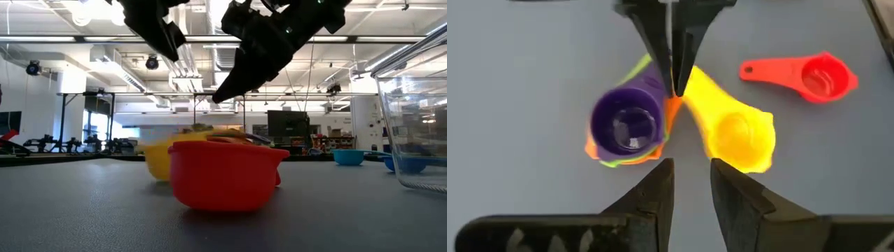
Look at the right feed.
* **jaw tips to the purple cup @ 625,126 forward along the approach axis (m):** 0.143
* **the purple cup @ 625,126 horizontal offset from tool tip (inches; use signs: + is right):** -2.5
